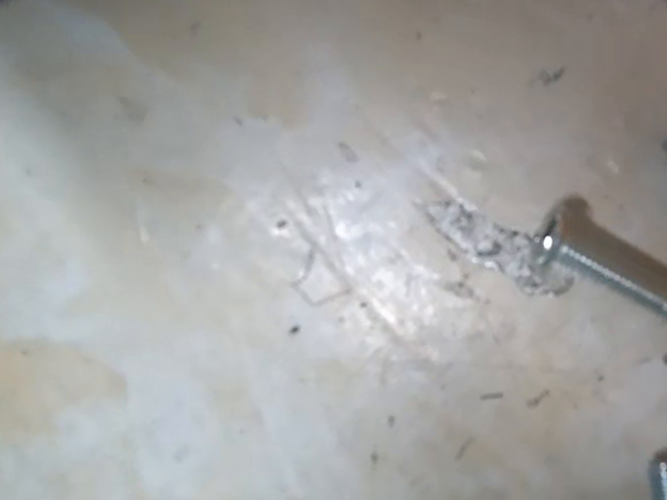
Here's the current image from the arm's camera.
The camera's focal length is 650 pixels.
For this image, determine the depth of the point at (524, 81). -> 3.1 in
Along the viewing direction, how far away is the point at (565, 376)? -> 3.2 in
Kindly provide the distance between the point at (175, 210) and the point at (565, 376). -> 2.2 in
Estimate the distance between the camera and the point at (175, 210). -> 3.8 in
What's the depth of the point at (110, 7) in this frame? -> 3.7 in
